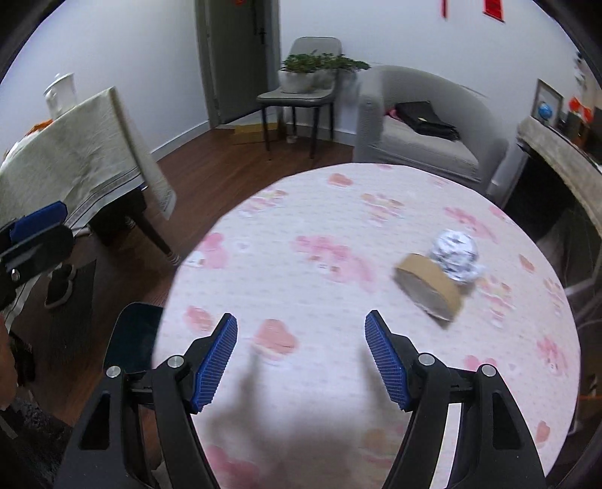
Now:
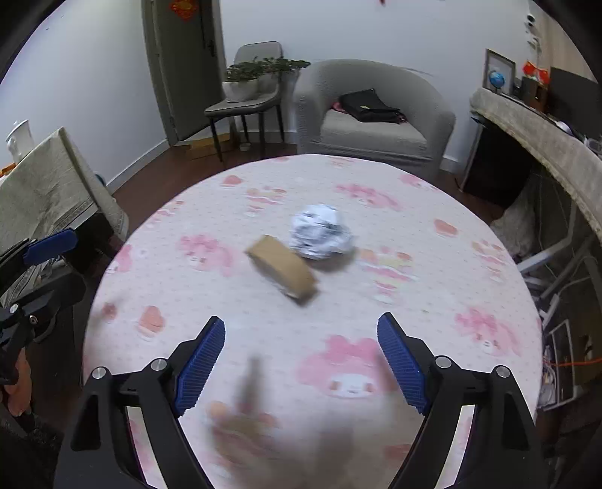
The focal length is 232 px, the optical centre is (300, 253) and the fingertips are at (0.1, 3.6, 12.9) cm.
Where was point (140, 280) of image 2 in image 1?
[247, 284]
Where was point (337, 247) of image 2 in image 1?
[476, 276]
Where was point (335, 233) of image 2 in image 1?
[473, 262]
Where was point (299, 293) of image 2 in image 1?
[450, 316]
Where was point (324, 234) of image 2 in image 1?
[467, 261]
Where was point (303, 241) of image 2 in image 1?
[448, 266]
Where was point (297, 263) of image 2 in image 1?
[451, 288]
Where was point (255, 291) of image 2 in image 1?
[402, 311]
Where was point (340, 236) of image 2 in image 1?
[476, 265]
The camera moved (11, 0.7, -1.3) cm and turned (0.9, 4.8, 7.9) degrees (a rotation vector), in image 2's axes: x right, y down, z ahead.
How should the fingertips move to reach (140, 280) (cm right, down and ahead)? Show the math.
Match in image 1: (247, 284)
Lens distortion: too large to triangulate
Depth by eye ≈ 19.7 cm
Right of the camera ≈ -16.6 cm
Down from the camera ≈ 2.8 cm
Offset = (right, down, depth) - fingertips = (-16.6, 2.8, 19.7) - (0.1, 3.6, 12.9) = (-16.7, -0.8, 6.8) cm
If I closed now, would that point be between the fingertips? no
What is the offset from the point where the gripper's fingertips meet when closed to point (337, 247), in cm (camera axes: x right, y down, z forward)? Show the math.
Match in image 1: (476, 276)
Lens distortion: too large to triangulate
Depth by eye ≈ 18.2 cm
Right of the camera = (x - centre x) · depth / focal length = (337 - 300) · 18.2 / 232 = 2.9 cm
Down from the camera = (y - centre y) · depth / focal length = (247 - 253) · 18.2 / 232 = -0.5 cm
Offset = (right, down, depth) - fingertips = (2.9, -0.5, 18.2) - (0.1, 3.6, 12.9) = (2.8, -4.1, 5.3) cm
If I closed now, would that point be between the fingertips? no
